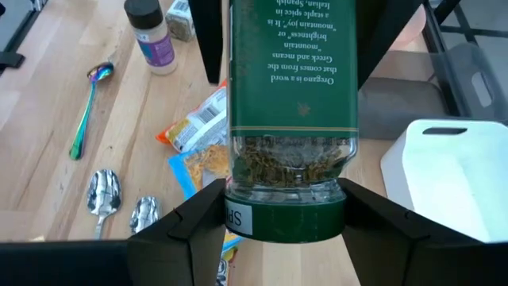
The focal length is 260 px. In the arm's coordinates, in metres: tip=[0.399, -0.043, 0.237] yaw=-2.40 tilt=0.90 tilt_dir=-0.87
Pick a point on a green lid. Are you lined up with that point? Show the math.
Green lid: at (277, 221)
Where the gripper would land, going straight down: (280, 188)
Error right in the image: about -0.005 m
Error up in the image: about -0.021 m
Image right, in the arm's axes = (cos(yaw), sin(yaw)) = (cos(-2.40), sin(-2.40)) = (-0.737, -0.675)
Image up, in the arm's axes = (-sin(yaw), cos(yaw)) = (0.675, -0.737)
Move = error right * image right + error up * image up = -0.005 * (-0.737, -0.675) + (-0.021) * (0.675, -0.737) = (-0.010, 0.019) m
Target = tip + move = (0.399, -0.043) + (-0.010, 0.019) = (0.389, -0.024) m
Distance to move = sqrt((-0.010)^2 + 0.019^2) = 0.021 m
Lined up (within 0.02 m)? 0.021 >= 0.02, so no
